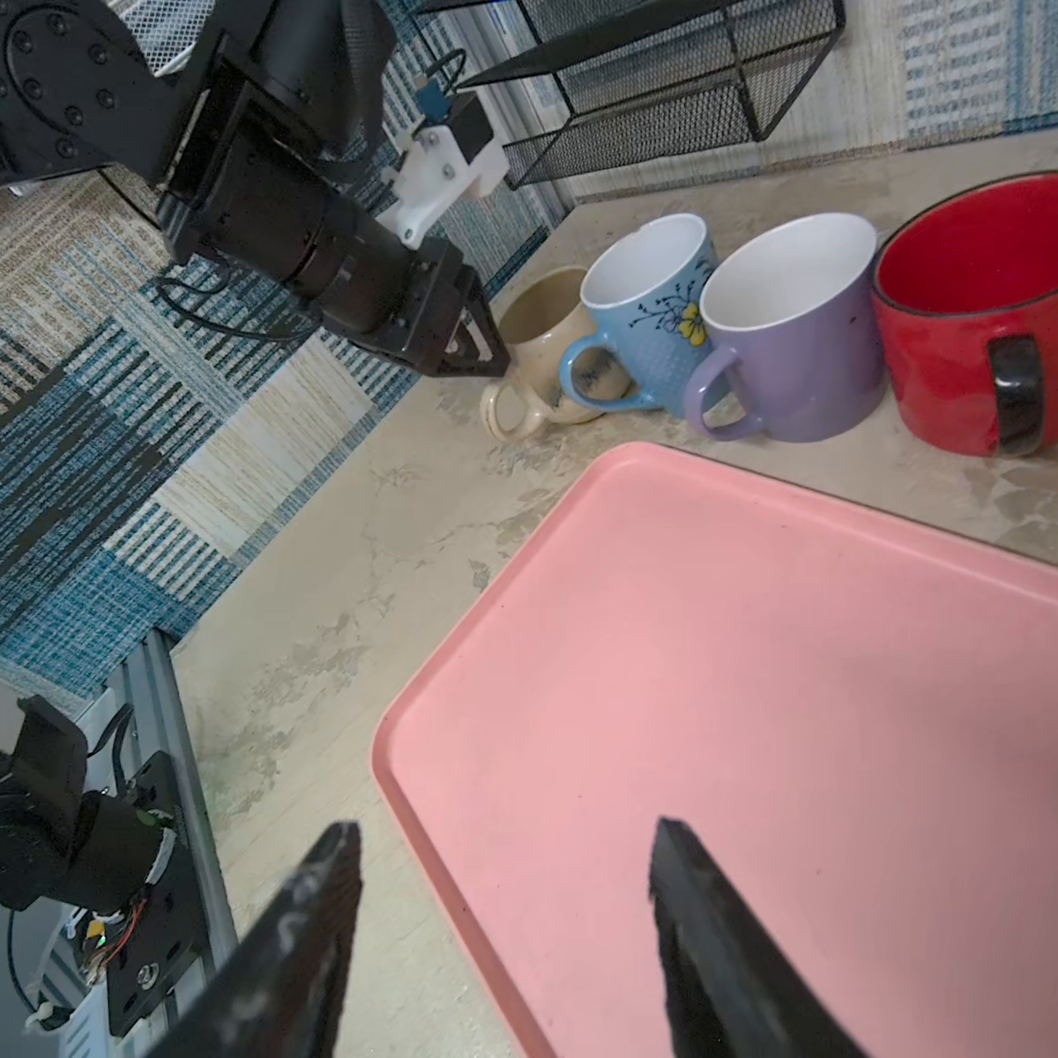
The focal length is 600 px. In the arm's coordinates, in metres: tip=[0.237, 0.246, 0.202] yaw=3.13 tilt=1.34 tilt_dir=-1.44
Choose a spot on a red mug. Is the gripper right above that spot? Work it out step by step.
Red mug: at (1006, 270)
Where the gripper would land: (779, 1051)
Offset right in the image ≈ 0.206 m
Offset up in the image ≈ 0.248 m
Image right, in the arm's axes = (cos(yaw), sin(yaw)) = (cos(3.13), sin(3.13)) = (-1.000, 0.012)
Image up, in the arm's axes = (-sin(yaw), cos(yaw)) = (-0.012, -1.000)
Move = offset right · image right + offset up · image up = 0.206 · (-1.000, 0.012) + 0.248 · (-0.012, -1.000) = (-0.209, -0.246) m
New position = tip + move = (0.237, 0.246) + (-0.209, -0.246) = (0.028, 0.000) m
Length of the move = √((-0.209)² + (-0.246)²) = 0.323 m
Lined up (within 0.02 m)? 0.323 ≥ 0.02, so no
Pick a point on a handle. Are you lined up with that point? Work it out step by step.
Handle: at (1018, 368)
Where the gripper would land: (779, 1051)
Offset right in the image ≈ 0.161 m
Offset up in the image ≈ 0.160 m
Image right, in the arm's axes = (cos(yaw), sin(yaw)) = (cos(3.13), sin(3.13)) = (-1.000, 0.012)
Image up, in the arm's axes = (-sin(yaw), cos(yaw)) = (-0.012, -1.000)
Move = offset right · image right + offset up · image up = 0.161 · (-1.000, 0.012) + 0.160 · (-0.012, -1.000) = (-0.163, -0.158) m
New position = tip + move = (0.237, 0.246) + (-0.163, -0.158) = (0.074, 0.088) m
Length of the move = √((-0.163)² + (-0.158)²) = 0.227 m
Lined up (within 0.02 m)? 0.227 ≥ 0.02, so no
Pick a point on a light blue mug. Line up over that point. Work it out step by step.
Light blue mug: at (659, 328)
Where the gripper would land: (779, 1051)
Offset right in the image ≈ 0.054 m, after correcting for the viewing angle (in raw pixels, the point is left of the landing spot)
Offset up in the image ≈ 0.300 m
Image right, in the arm's axes = (cos(yaw), sin(yaw)) = (cos(3.13), sin(3.13)) = (-1.000, 0.012)
Image up, in the arm's axes = (-sin(yaw), cos(yaw)) = (-0.012, -1.000)
Move = offset right · image right + offset up · image up = 0.054 · (-1.000, 0.012) + 0.300 · (-0.012, -1.000) = (-0.058, -0.299) m
New position = tip + move = (0.237, 0.246) + (-0.058, -0.299) = (0.179, -0.053) m
Length of the move = √((-0.058)² + (-0.299)²) = 0.305 m
Already lined up (within 0.02 m)? 0.305 ≥ 0.02, so no
